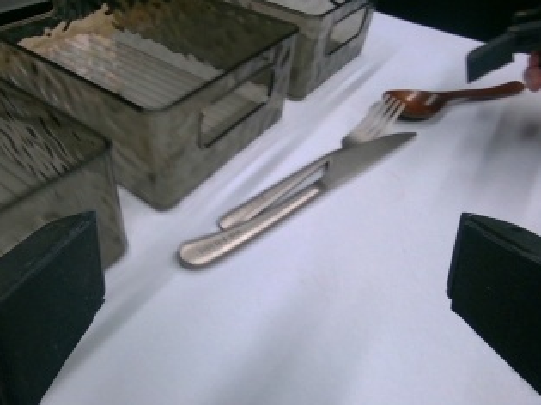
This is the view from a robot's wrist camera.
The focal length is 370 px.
By my estimate, the knife @ (x=291, y=206) is 25.3 centimetres from the camera.
In camera coordinates, the spot at (x=368, y=230) has a depth of 25.1 centimetres.
The distance between the lens and the spot at (x=394, y=392) is 18.3 centimetres.
The camera depth at the spot at (x=162, y=162) is 21.2 centimetres.
The distance from the camera to the spot at (x=325, y=112) exceeds that to the spot at (x=514, y=386) by 14.9 centimetres.
The depth of the spot at (x=196, y=81) is 35.4 centimetres.
